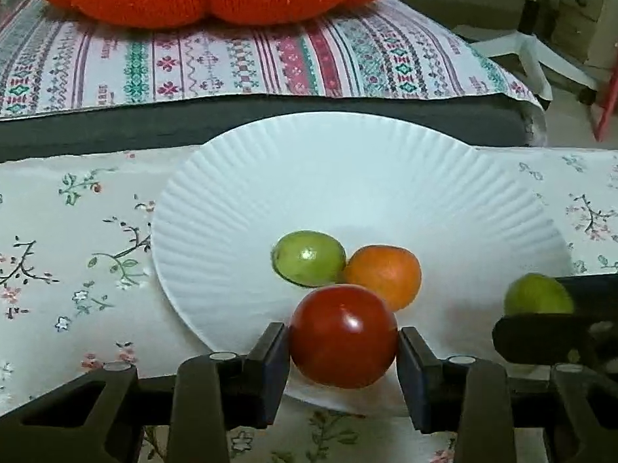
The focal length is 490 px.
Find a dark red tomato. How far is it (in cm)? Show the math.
Pixel: (343, 330)
Endpoints: (343, 284), (343, 388)
Span in pixels = 388 - 284 = 104 px
Actual span ~ 3.3 cm
Distance = focal length * actual span / span in pixels = 490 * 3.3 / 104 = 15.5 cm
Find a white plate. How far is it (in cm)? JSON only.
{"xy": [364, 180], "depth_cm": 30.8}
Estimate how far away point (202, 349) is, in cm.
21.8
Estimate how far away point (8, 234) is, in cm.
24.3
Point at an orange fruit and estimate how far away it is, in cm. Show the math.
Pixel: (390, 271)
Endpoints: (354, 254), (418, 290)
Span in pixels = sqrt((418 - 354)**2 + (290 - 254)**2) = 73 px
Actual span ~ 3.7 cm
Distance = focal length * actual span / span in pixels = 490 * 3.7 / 73 = 24.8 cm
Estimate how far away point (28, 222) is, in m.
0.25
